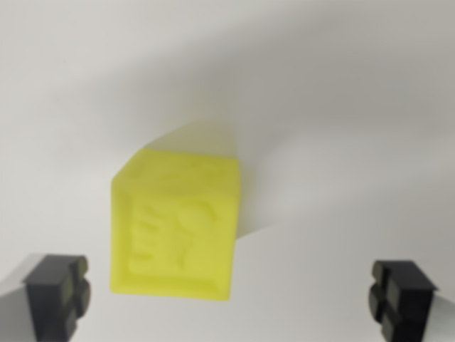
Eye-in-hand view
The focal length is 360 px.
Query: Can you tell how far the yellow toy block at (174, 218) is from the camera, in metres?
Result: 0.158 m
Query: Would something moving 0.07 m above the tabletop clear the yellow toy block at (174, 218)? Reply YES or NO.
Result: YES
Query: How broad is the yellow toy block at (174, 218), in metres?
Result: 0.055 m
